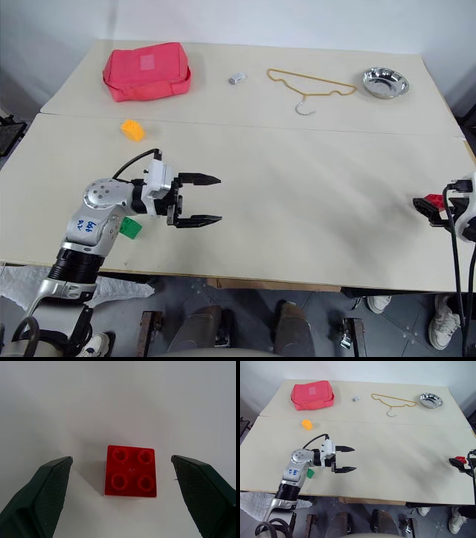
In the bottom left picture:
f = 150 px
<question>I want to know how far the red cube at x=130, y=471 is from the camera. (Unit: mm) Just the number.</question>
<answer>96</answer>
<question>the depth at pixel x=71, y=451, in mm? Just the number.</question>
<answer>130</answer>
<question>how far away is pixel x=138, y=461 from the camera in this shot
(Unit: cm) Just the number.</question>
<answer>9.9</answer>
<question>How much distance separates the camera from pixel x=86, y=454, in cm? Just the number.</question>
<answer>13.1</answer>
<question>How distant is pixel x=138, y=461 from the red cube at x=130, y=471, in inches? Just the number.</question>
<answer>0.4</answer>
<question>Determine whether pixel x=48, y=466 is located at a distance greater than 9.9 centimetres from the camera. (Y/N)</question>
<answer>N</answer>
